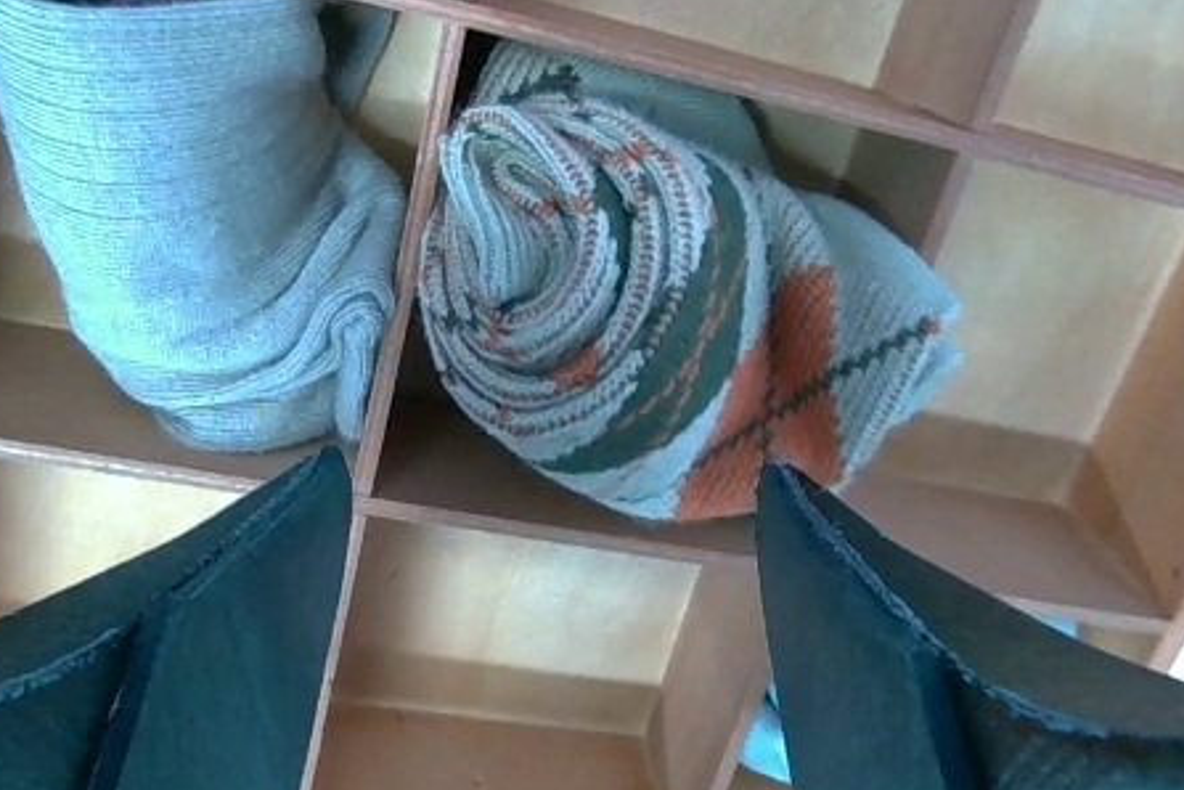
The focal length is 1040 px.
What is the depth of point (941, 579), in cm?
9.9
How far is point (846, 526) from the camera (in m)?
0.11
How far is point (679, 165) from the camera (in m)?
0.15
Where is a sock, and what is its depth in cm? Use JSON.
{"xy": [215, 218], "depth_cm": 15.7}
